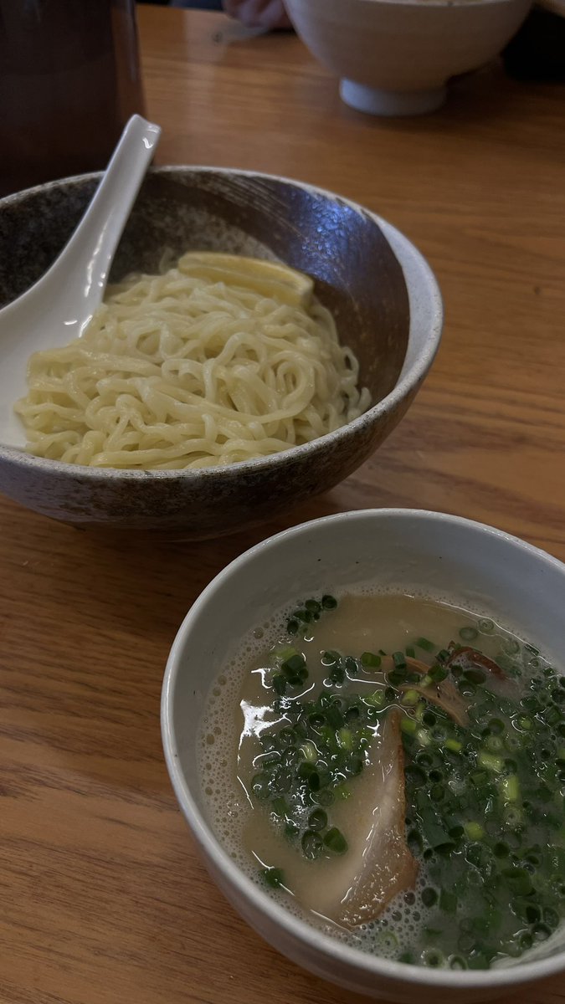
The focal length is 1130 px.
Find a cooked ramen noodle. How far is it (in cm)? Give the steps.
Pixel: (194, 370)
Endpoints: (16, 406), (348, 348)
Apparent size = √((348 - 16)² + (406 - 348)²) = 337 px
Real size ≈ 12.6 cm
Distance from the camera = focal length · real size / apparent size = 1130 · 12.6 / 337 = 42.2 cm
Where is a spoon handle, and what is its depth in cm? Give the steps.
Pixel: (106, 216)
Endpoints: (84, 315), (146, 121)
Apparent size = √((146 - 84)² + (315 - 121)²) = 204 px
Real size ≈ 8.2 cm
Distance from the camera = focal length · real size / apparent size = 1130 · 8.2 / 204 = 45.4 cm
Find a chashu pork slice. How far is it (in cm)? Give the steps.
Pixel: (367, 839)
Endpoints: (345, 925), (399, 714)
Apparent size = √((399 - 345)² + (925 - 714)²) = 218 px
Real size ≈ 5.8 cm
Distance from the camera = focal length · real size / apparent size = 1130 · 5.8 / 218 = 30.1 cm
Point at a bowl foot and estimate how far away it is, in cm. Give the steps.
Pixel: (391, 99)
Endpoints: (341, 95), (443, 104)
Apparent size = √((443 - 341)² + (104 - 95)²) = 102 px
Real size ≈ 6.2 cm
Distance from the camera = focal length · real size / apparent size = 1130 · 6.2 / 102 = 68.7 cm
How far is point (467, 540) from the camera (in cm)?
33.9
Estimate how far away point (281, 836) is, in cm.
30.5
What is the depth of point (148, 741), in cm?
35.1
